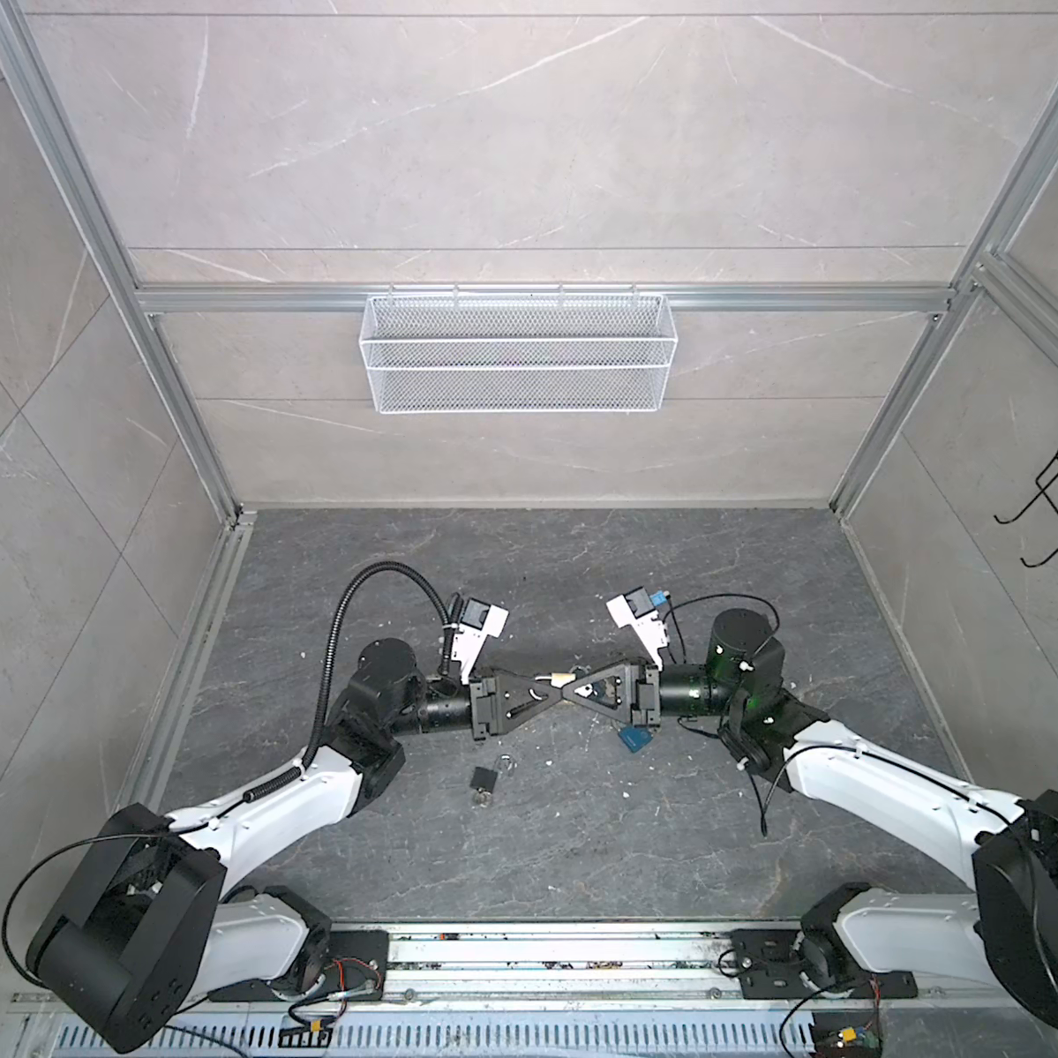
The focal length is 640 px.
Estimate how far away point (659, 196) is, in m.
0.84
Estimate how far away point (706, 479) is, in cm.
122.8
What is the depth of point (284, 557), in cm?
115.9
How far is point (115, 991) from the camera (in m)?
0.41
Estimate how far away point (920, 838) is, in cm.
49.9
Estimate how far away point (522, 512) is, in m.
1.23
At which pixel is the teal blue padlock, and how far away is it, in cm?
(634, 739), 91.9 cm
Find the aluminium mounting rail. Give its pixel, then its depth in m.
(537, 964), 0.764 m
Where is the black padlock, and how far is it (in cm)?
(483, 779), 89.1 cm
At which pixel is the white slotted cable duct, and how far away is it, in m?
(186, 1035), 0.710 m
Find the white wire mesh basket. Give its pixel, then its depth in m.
(411, 365), 0.956 m
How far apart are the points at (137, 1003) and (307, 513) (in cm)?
91.2
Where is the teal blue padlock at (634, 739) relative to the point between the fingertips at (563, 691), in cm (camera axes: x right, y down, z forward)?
11.8, 10.8, 19.9
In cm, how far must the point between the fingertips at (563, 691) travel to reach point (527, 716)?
5.1
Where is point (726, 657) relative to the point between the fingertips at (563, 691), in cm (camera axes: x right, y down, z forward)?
15.3, -5.0, -8.7
